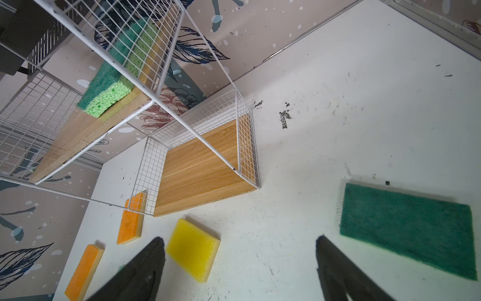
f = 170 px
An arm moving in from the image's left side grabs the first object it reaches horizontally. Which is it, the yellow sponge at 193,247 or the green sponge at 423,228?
the yellow sponge
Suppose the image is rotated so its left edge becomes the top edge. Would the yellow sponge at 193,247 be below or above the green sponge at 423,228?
above
